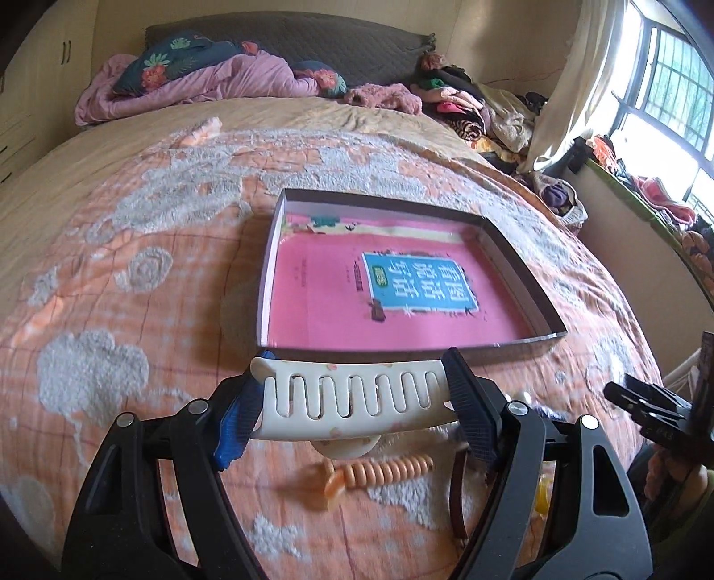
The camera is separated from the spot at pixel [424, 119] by one thousand one hundred fifty-one millimetres.
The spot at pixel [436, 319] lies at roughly two hundred fifty-nine millimetres from the camera.
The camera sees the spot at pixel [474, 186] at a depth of five hundred ninety-four millimetres.
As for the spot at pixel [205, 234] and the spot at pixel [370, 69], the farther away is the spot at pixel [370, 69].
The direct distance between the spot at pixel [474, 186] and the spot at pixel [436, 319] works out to four hundred seventy-eight millimetres.
